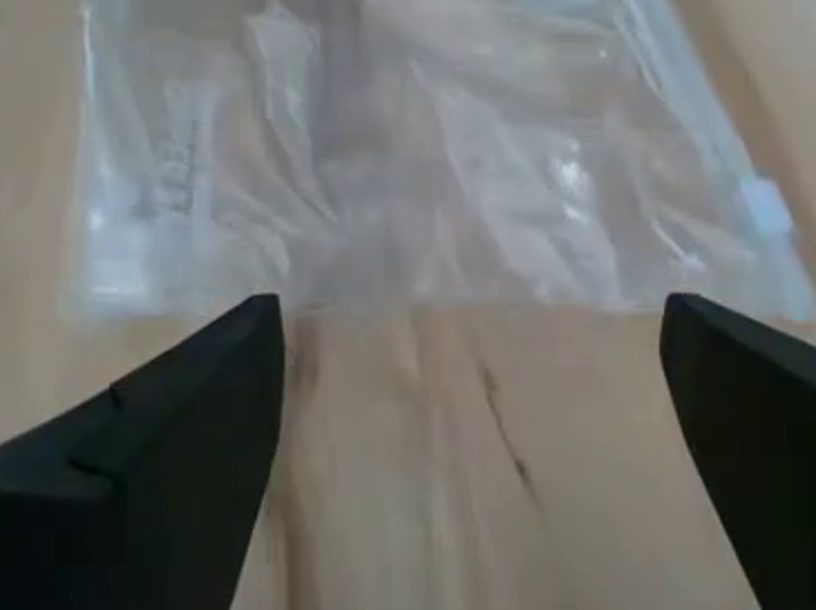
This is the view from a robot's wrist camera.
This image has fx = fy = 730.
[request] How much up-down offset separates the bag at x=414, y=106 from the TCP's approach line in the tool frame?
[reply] Up by 1.6 centimeters
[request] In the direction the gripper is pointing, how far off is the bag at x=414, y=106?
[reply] About 9.0 centimeters
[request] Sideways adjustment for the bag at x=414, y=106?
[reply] Left by 1.0 centimeters
